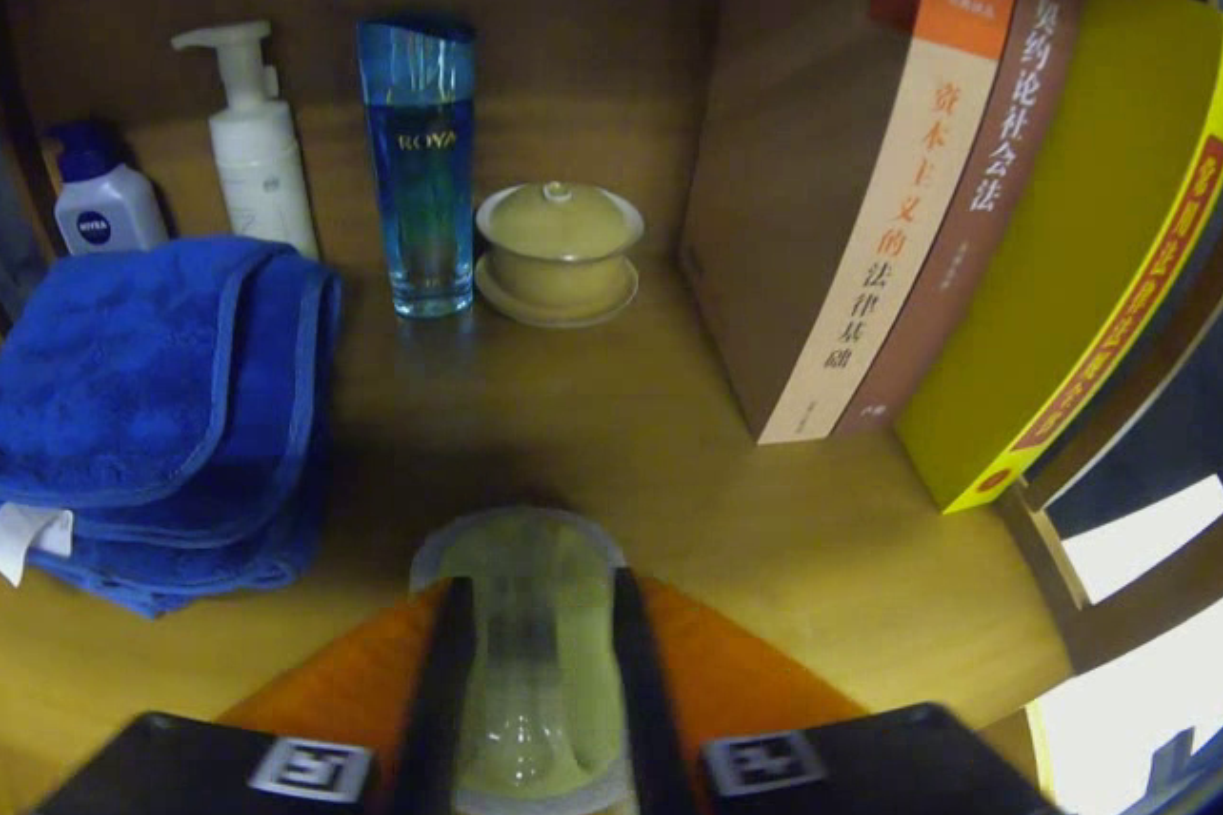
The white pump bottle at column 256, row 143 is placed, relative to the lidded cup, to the left in this shot.
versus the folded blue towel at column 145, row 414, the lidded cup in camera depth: farther
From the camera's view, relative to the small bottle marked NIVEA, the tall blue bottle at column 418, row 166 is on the right.
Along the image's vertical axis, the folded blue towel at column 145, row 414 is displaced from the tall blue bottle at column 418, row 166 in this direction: down.
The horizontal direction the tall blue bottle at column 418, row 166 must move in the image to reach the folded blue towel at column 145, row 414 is left.
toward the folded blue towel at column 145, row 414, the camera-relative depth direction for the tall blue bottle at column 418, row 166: closer
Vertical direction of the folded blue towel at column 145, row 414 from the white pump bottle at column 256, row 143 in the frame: down
